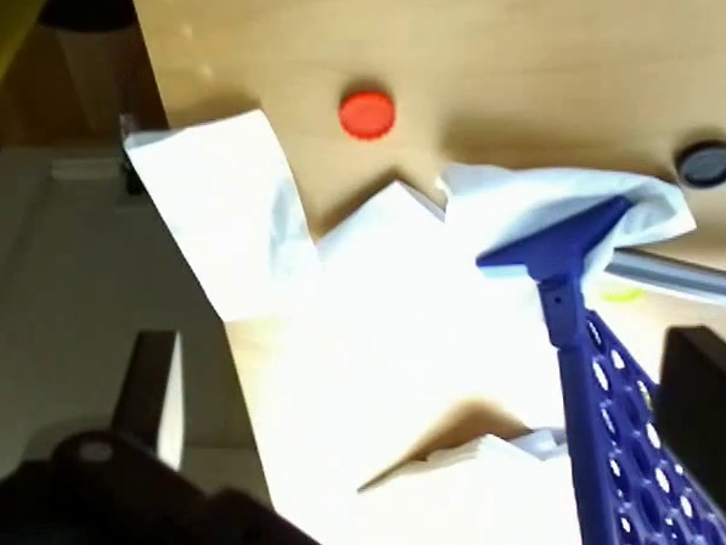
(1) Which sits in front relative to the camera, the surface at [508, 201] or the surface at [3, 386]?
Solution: the surface at [508, 201]
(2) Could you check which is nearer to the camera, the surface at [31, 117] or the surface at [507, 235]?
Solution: the surface at [507, 235]
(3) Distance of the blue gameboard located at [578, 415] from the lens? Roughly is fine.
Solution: approx. 499 mm
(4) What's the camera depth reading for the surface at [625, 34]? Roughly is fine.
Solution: approx. 469 mm
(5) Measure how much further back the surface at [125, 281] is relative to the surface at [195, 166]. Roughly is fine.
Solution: approx. 699 mm
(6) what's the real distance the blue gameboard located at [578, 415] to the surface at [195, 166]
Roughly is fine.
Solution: approx. 256 mm
